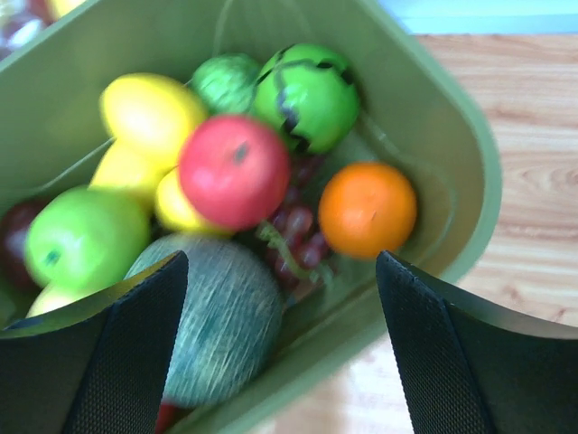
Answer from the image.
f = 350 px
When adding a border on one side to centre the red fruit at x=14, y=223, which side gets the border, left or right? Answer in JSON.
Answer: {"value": "left"}
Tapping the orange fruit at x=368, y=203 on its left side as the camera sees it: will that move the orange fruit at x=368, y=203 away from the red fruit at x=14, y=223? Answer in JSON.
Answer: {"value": "yes"}
